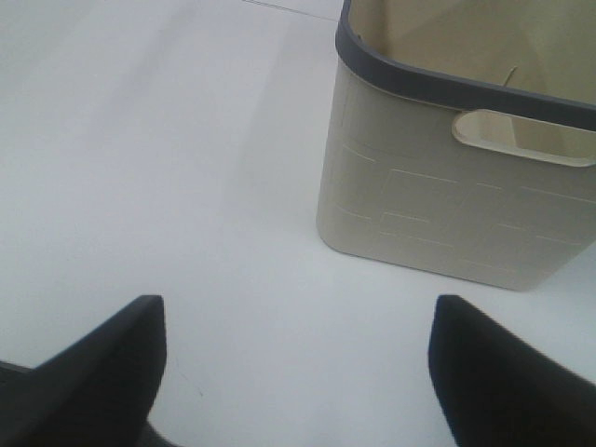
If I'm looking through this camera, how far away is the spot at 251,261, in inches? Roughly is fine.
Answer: 17 in
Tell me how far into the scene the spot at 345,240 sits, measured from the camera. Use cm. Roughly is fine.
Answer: 42 cm
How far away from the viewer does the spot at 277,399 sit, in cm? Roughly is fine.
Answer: 35 cm
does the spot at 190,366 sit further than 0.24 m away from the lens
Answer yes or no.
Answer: yes
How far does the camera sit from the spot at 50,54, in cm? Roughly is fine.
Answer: 57 cm
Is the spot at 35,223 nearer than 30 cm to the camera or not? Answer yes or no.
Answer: no
